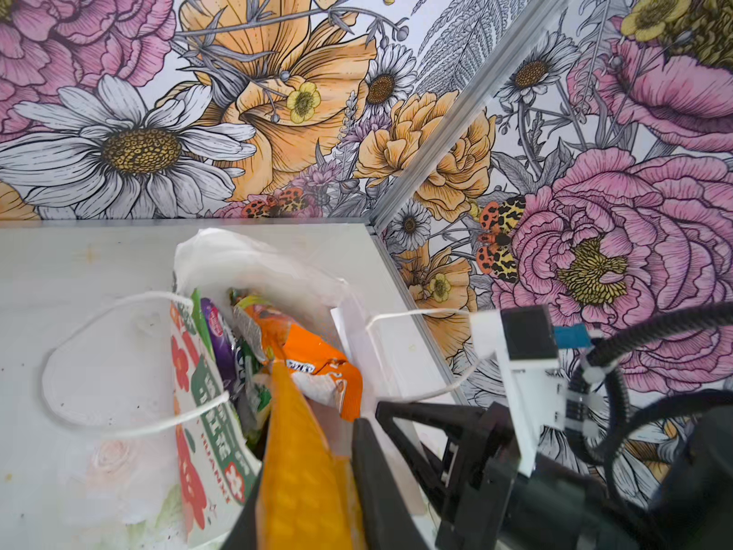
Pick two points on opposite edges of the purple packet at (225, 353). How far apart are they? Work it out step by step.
Real size ≈ 8.7 cm
Edge pixels: (211, 301), (234, 384)
Apparent size = sqrt((234 - 211)^2 + (384 - 301)^2) = 86 px
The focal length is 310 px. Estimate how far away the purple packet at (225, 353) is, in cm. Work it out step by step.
Distance from the camera = focal length * real size / apparent size = 310 * 8.7 / 86 = 31.4 cm
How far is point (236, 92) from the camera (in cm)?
44.5
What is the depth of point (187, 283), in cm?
25.9
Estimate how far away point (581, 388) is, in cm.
18.3
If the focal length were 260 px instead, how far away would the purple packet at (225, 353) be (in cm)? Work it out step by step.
Distance from the camera = focal length * real size / apparent size = 260 * 8.7 / 86 = 26.3 cm
